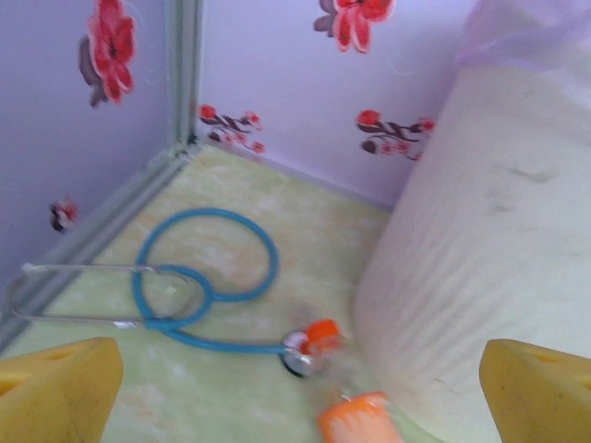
Taking rightward in the camera view as positive, is the sideways position of the blue stethoscope seen at (203, 285) minus that of the gripper positive or negative? Format: JSON
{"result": "negative"}
Working right-to-left across the frame, which of the orange-capped bottle seen at (355, 420) and the blue stethoscope seen at (203, 285) gets handled last, the orange-capped bottle seen at (355, 420) or the blue stethoscope seen at (203, 285)? Format: JSON
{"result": "the blue stethoscope"}
A graduated filter darkens the photo progressively toward its bottom edge. Which of the orange-capped bottle seen at (355, 420) or the blue stethoscope seen at (203, 285) gets darkened more? Format: JSON
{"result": "the orange-capped bottle"}
